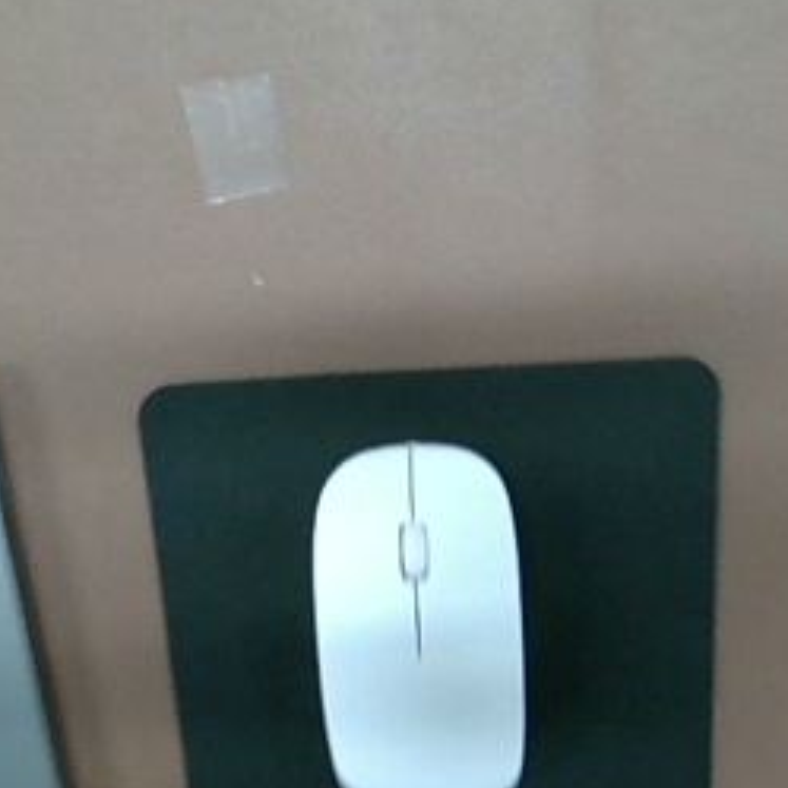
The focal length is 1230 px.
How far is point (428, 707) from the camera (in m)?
0.357
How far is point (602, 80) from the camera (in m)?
0.315
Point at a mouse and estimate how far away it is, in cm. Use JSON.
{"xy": [416, 530], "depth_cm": 34.8}
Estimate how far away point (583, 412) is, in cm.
34.2
